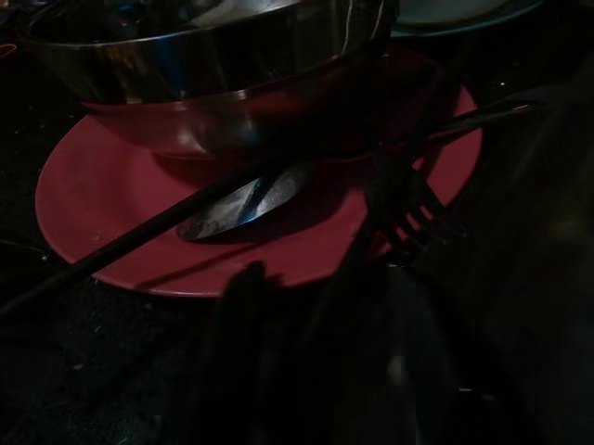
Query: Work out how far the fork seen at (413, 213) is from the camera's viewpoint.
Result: 5.0 in
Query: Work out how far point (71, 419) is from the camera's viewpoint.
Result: 4.5 in
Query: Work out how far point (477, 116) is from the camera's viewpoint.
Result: 6.7 in
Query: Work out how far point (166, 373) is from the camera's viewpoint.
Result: 4.7 in
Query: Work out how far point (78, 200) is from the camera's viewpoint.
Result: 6.8 in
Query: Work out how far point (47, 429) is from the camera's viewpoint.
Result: 4.4 in
